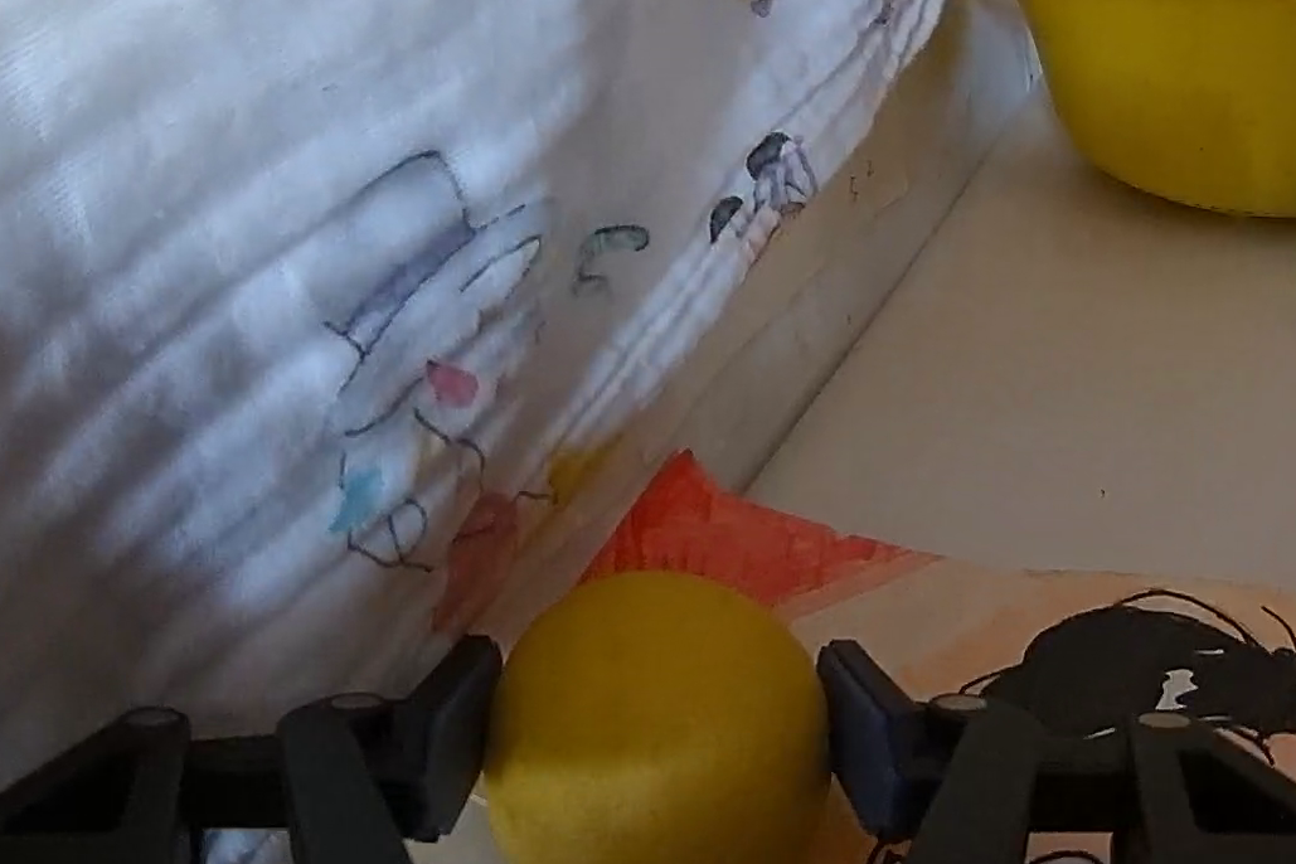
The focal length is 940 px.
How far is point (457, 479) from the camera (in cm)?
11.8
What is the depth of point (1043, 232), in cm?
31.5
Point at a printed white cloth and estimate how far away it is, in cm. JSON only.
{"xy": [241, 49], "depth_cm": 7.2}
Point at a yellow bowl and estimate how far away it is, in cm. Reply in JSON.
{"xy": [1227, 90], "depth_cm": 23.9}
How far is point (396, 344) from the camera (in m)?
0.099
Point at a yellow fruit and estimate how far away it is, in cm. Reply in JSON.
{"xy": [653, 777], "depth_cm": 11.3}
